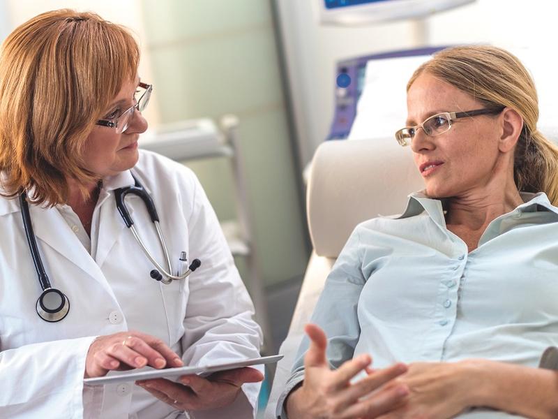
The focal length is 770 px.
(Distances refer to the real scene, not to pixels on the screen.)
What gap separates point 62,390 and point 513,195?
3.07 feet

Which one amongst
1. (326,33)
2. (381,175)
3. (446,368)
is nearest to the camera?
(446,368)

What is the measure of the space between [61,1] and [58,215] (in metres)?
1.62

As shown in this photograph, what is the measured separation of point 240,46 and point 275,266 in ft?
3.47

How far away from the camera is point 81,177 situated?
1515 millimetres

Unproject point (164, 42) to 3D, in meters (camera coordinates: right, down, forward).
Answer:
(-0.49, -0.72, 3.33)

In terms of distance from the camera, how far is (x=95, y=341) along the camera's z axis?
4.61 ft

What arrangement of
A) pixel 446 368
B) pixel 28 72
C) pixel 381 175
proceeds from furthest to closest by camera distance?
pixel 381 175, pixel 28 72, pixel 446 368

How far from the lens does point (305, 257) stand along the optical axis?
384 centimetres

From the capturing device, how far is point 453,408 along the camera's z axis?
3.89 feet

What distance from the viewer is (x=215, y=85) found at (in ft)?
11.4

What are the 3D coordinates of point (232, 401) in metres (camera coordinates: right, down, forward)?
(-0.09, 0.38, 1.53)

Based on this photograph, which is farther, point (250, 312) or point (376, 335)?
point (250, 312)

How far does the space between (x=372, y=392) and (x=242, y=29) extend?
2598mm

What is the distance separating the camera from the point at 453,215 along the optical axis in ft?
5.05

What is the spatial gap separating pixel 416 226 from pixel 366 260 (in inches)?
4.6

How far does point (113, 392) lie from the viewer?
1.48 m

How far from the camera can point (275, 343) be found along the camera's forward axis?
3.25m

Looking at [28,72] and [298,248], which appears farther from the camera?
[298,248]

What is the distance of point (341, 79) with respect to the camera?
8.14 ft

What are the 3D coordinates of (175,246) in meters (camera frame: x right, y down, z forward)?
(-0.22, 0.08, 1.63)

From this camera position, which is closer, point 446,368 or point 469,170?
point 446,368

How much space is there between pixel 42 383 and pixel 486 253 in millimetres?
838
